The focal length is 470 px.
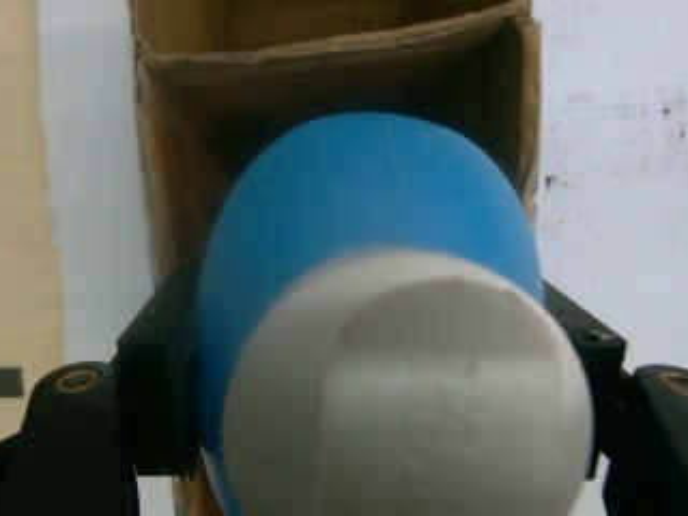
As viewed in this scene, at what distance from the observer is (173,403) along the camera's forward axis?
0.232 feet

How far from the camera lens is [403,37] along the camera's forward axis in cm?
11.4

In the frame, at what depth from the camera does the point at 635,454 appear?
7.0 cm

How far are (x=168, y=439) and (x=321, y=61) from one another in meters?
0.095

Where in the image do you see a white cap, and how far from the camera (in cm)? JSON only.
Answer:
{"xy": [405, 396], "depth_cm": 5.6}

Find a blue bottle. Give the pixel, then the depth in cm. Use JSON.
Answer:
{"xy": [362, 235], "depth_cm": 7.1}

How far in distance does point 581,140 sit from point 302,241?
266 millimetres

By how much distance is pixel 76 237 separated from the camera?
27.2 cm

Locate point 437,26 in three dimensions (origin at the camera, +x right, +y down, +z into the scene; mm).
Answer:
(22, -55, 113)

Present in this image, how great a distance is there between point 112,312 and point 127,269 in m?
0.029

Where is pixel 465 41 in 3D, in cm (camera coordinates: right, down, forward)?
(3.1, -5.5, 12.2)

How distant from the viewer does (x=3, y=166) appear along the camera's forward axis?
276 millimetres

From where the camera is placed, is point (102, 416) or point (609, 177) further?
point (609, 177)

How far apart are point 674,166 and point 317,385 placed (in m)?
0.312

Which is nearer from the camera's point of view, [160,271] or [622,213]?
[160,271]

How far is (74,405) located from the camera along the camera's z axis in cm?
6.1

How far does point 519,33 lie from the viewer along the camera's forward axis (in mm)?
116

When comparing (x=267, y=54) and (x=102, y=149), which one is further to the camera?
(x=102, y=149)

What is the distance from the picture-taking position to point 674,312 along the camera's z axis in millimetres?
298
